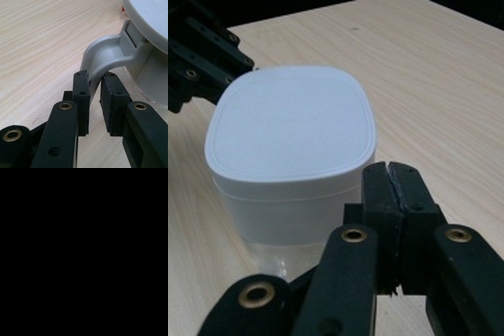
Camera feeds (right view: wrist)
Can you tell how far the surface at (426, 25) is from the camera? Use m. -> 0.505 m
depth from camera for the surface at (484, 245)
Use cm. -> 6.5 cm
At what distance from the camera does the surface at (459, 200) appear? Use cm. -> 25.0 cm
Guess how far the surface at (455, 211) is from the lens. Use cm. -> 24.2 cm
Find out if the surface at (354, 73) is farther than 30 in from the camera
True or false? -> false
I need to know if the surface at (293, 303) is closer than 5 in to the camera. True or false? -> true
